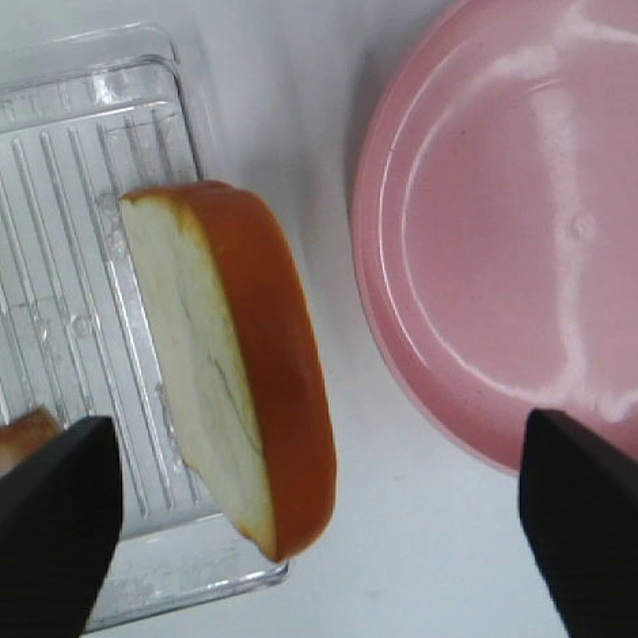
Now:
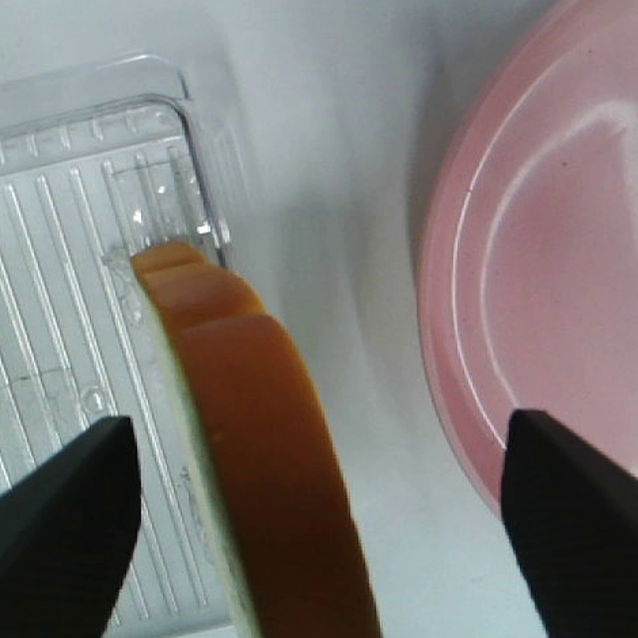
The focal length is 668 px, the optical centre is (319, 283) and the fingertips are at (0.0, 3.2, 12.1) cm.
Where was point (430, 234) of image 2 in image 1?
[361, 181]
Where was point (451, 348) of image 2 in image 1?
[378, 276]
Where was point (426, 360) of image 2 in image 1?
[360, 285]
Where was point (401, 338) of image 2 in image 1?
[338, 271]
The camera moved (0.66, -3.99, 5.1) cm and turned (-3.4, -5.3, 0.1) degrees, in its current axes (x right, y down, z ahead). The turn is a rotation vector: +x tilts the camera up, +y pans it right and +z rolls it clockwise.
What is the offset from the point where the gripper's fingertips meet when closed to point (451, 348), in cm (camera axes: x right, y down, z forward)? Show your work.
Match in image 1: (378, 276)
Lens distortion: small
With the camera's turn undone = (378, 276) rotated by (3.4, 5.3, -0.1) degrees = (441, 236)
Parallax in y = 236 − 348 = -112 px
Pixels from centre = 236 − 283 = -47 px
Depth = (focal length × move down − pixels from centre × move ahead) / parallax = (668 × (-3.99) − (-47) × 5.1) / (-112) = (-2665.32 − (-239.7)) / (-112) = -2425.62 / (-112) = 21.7 cm
Right of the camera = (x − centre x) × depth / focal length = (451 − 319) × 21.7 / 668 = 4.3 cm
Down from the camera = (y − centre y) × depth / focal length = (348 − 283) × 21.7 / 668 = 2.1 cm
Offset = (right, down, depth) − fingertips = (4.3, 2.1, 21.7) − (0.0, 3.2, 12.1) = (4.3, -1.1, 9.6) cm
Between the fingers? no
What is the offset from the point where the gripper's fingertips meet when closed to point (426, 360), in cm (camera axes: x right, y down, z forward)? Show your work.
Match in image 1: (360, 285)
Lens distortion: small
With the camera's turn undone = (360, 285) rotated by (3.4, 5.3, -0.1) degrees = (423, 245)
Parallax in y = 245 − 360 = -115 px
Pixels from centre = 245 − 283 = -38 px
Depth = (focal length × move down − pixels from centre × move ahead) / parallax = (668 × (-3.99) − (-38) × 5.1) / (-115) = (-2665.32 − (-193.8)) / (-115) = -2471.52 / (-115) = 21.5 cm
Right of the camera = (x − centre x) × depth / focal length = (426 − 319) × 21.5 / 668 = 3.4 cm
Down from the camera = (y − centre y) × depth / focal length = (360 − 283) × 21.5 / 668 = 2.5 cm
Offset = (right, down, depth) − fingertips = (3.4, 2.5, 21.5) − (0.0, 3.2, 12.1) = (3.4, -0.7, 9.4) cm
Between the fingers? no
